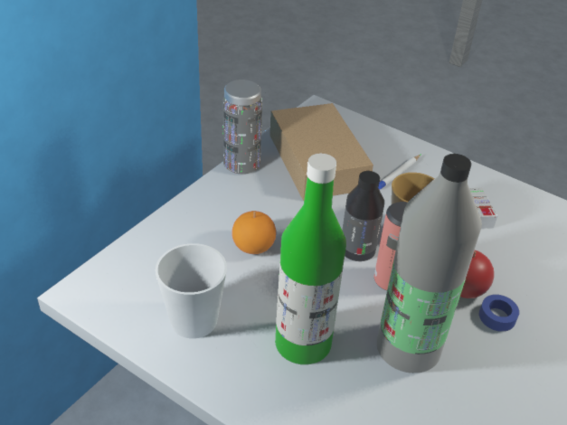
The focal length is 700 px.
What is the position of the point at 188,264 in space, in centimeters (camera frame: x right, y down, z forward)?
(-12.6, 6.9, 93.3)

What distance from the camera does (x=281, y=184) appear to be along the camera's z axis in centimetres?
118.1

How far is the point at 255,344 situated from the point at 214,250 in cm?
13.6

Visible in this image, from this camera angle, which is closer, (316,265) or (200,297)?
(316,265)

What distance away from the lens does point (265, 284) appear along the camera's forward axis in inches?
39.69

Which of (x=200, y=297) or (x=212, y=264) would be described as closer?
(x=200, y=297)

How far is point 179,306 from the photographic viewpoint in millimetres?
876

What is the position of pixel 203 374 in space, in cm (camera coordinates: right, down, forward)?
(-10.0, 20.5, 88.7)

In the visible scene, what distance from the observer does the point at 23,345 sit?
1.488 metres

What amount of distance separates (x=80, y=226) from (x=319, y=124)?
578 millimetres

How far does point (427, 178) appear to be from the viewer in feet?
3.521

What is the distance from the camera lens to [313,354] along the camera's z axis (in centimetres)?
89.4

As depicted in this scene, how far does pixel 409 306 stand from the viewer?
0.828 metres

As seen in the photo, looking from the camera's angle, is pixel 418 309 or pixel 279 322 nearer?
pixel 418 309

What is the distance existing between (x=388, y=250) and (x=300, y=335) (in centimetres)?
18.3

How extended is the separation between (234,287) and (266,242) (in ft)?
0.260

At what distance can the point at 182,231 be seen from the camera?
1083 mm
